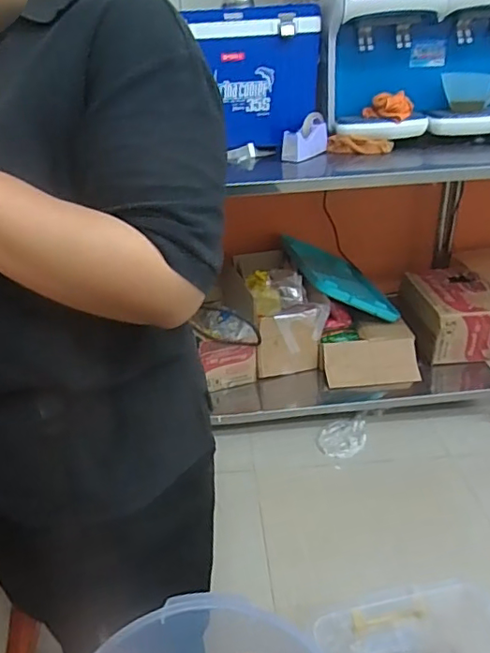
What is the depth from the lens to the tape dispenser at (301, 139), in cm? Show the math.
Edge pixels: (308, 114), (308, 160)
True size parallel to the image plane: about 13.6 cm
Size in pixels = 160 - 114 = 46 px
Focal length: about 540 px
Distance from the camera = focal length * true size / size in pixels = 540 * 13.6 / 46 = 159.7 cm
